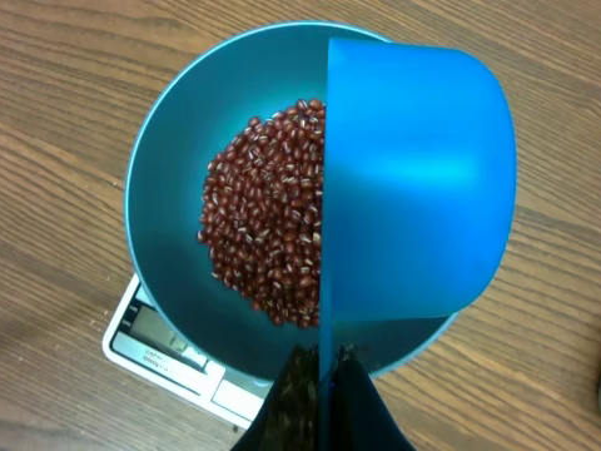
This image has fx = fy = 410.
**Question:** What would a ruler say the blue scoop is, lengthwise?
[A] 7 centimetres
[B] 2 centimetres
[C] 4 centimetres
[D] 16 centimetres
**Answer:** [A] 7 centimetres

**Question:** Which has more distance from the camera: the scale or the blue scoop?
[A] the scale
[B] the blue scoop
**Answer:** [A] the scale

